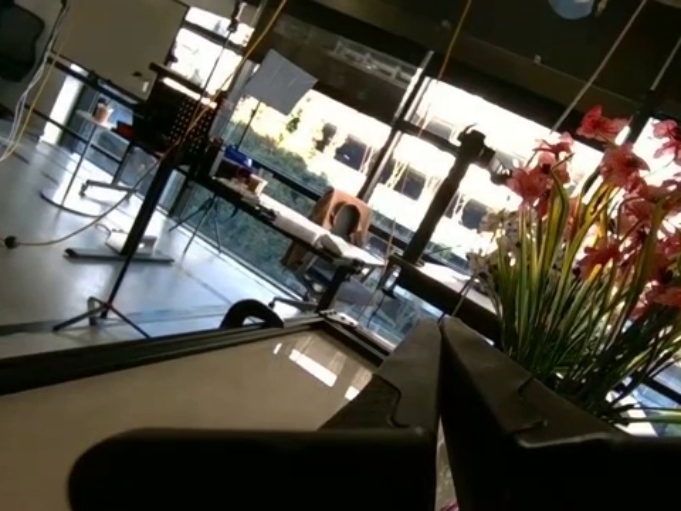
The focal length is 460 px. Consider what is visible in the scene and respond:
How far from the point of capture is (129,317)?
235.0 cm

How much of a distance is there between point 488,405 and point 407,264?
113.7 centimetres

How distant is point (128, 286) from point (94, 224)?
789mm

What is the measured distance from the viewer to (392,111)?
3.531 metres

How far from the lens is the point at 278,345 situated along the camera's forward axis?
2.228 ft

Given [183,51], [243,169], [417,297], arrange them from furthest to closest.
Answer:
[183,51] > [243,169] > [417,297]

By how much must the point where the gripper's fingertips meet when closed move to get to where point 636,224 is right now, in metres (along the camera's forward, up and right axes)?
(0.155, 0.039, 0.159)

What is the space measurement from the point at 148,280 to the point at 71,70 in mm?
2373

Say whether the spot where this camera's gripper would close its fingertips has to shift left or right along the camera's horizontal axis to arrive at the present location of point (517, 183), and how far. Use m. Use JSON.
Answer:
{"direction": "right", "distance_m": 0.124}

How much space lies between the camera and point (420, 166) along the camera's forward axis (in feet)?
11.469

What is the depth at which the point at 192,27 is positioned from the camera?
3.900 meters

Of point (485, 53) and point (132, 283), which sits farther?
point (485, 53)

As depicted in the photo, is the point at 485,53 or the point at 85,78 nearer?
the point at 485,53

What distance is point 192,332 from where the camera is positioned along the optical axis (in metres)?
0.570

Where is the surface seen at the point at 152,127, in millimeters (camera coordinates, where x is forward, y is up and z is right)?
(2433, 651, -944)

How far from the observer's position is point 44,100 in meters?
4.126

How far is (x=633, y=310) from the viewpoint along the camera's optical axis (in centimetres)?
25.2

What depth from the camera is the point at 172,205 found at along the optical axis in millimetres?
3866

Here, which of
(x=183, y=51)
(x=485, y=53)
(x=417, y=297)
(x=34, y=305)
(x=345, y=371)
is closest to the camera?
(x=345, y=371)

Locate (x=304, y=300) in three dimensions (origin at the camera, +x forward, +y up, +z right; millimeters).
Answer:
(3503, -337, -261)

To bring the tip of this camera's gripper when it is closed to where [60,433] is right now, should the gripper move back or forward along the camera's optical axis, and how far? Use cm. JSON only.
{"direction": "forward", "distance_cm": 23.7}

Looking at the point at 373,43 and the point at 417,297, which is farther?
the point at 373,43

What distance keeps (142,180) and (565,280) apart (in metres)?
4.047

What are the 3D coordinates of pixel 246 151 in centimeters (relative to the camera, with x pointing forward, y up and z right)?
(399.6, 88.2, -78.5)

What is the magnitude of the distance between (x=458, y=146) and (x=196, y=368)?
926 mm

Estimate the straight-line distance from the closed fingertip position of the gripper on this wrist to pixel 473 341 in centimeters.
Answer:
2.1

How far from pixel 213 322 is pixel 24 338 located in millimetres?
1036
